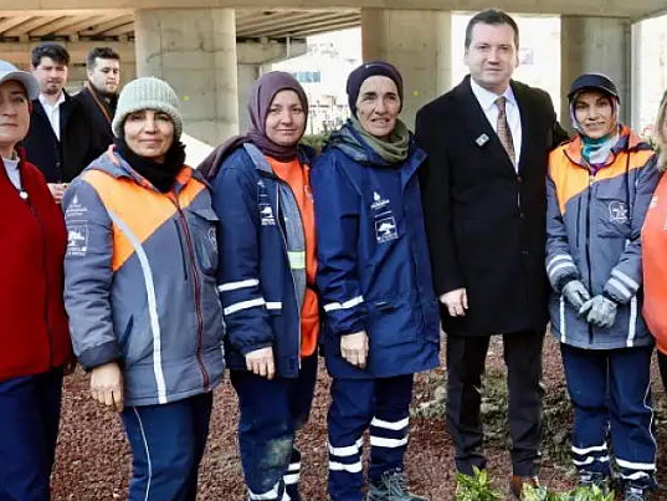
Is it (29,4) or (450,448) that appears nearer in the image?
(450,448)

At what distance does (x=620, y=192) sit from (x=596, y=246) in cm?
25

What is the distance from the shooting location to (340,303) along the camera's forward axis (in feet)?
12.8

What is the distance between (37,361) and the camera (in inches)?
128

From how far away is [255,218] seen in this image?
12.2 feet

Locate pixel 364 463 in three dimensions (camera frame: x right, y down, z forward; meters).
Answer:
(0.17, 1.15, 5.06)

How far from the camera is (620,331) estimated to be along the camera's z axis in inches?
151

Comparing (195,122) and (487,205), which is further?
(195,122)

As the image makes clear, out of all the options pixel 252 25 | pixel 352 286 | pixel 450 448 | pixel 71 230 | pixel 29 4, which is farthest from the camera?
pixel 252 25

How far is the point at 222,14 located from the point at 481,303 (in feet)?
52.9

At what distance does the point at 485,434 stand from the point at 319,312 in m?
1.68

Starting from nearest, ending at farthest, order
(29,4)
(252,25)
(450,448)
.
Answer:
(450,448) → (29,4) → (252,25)

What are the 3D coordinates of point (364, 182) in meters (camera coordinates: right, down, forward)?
(0.14, -0.29, 3.96)

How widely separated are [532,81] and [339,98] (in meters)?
16.0

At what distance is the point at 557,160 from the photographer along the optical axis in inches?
159

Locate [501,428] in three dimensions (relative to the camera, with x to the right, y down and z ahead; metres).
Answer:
(0.96, 1.02, 5.25)

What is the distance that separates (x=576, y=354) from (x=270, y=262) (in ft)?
4.68

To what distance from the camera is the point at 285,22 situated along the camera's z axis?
110ft

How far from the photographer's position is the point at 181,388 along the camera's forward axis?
3.38 metres

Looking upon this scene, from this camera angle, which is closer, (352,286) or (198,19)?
(352,286)

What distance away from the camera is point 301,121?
388 centimetres

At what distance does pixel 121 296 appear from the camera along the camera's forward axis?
3341mm

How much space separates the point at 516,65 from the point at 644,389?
155cm
